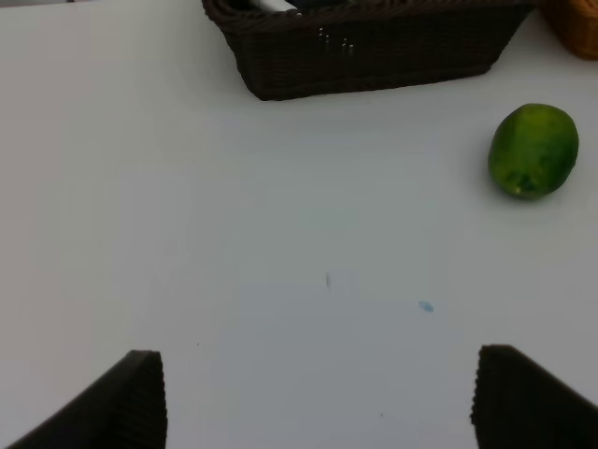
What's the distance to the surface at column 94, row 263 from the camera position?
The camera is 17.5 inches from the surface at column 94, row 263.
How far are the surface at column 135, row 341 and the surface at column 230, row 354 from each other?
My estimate is 2.7 inches.
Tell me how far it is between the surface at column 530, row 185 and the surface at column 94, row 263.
About 13.3 inches apart.
